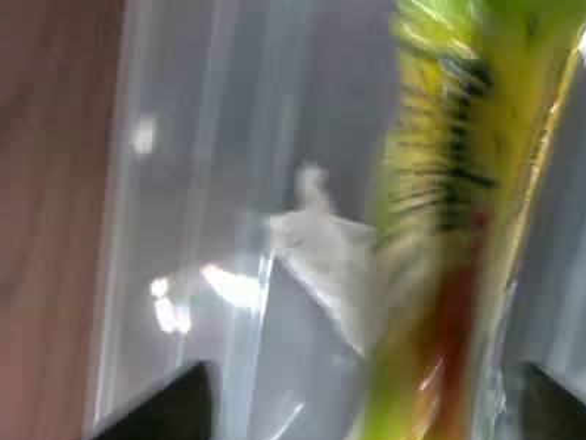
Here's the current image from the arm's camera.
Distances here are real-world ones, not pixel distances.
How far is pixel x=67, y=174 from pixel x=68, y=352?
9.9 cm

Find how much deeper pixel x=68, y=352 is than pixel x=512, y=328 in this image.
9.6 cm

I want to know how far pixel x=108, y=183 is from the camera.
26.2 cm

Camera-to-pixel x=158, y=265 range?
25.7 cm

